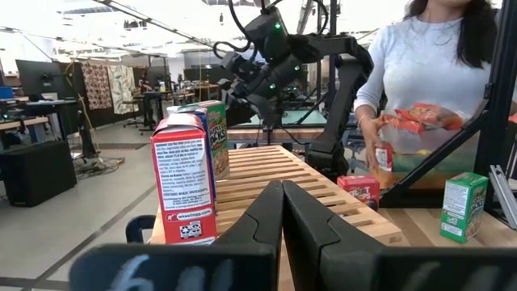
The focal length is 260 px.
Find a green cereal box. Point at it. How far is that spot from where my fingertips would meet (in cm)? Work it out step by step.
Where the fingertips would meet: at (284, 193), depth ≈ 11.0 cm
Green cereal box: at (465, 187), depth ≈ 47.6 cm
Forward = object depth − fingertip depth = 47.6 − 11.0 = 36.6 cm
Right of the fingertips ≈ 36.7 cm
Down from the fingertips ≈ 5.3 cm
Total distance = √(forward² + right² + down²) = √(36.6² + 36.7² + 5.3²) = 52.1 cm
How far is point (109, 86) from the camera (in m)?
5.142
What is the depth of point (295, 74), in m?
0.483
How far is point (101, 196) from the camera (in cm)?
290.2
